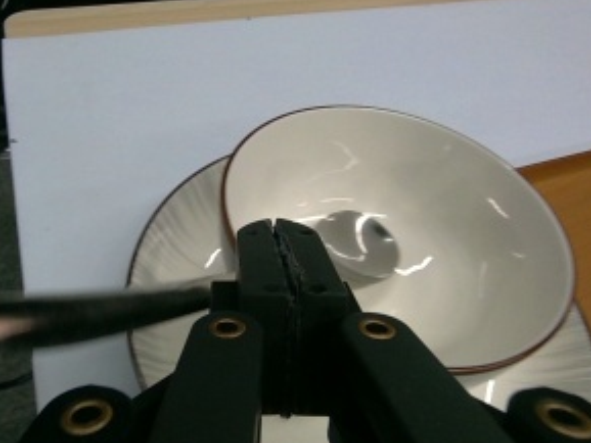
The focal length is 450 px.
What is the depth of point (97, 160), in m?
0.261
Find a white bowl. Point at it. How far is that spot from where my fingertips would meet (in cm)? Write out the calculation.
Where the fingertips would meet: at (273, 258), depth ≈ 11.4 cm
White bowl: at (477, 288), depth ≈ 16.4 cm
Forward = object depth - fingertip depth = 16.4 - 11.4 = 5.0 cm
Right of the fingertips ≈ 8.0 cm
Down from the fingertips ≈ 1.5 cm
Distance = sqrt(forward^2 + right^2 + down^2) = sqrt(5.0^2 + 8.0^2 + 1.5^2) = 9.6 cm
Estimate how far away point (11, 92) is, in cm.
29.5
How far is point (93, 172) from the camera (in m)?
0.254
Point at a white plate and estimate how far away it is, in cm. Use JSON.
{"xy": [183, 250], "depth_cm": 19.5}
